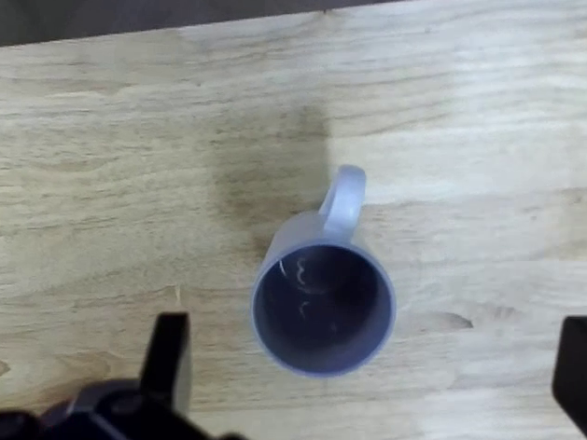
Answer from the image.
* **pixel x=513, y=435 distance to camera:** 55 cm
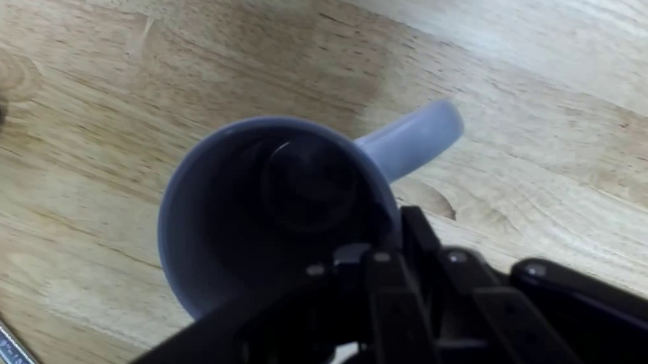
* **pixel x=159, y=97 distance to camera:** 30 cm
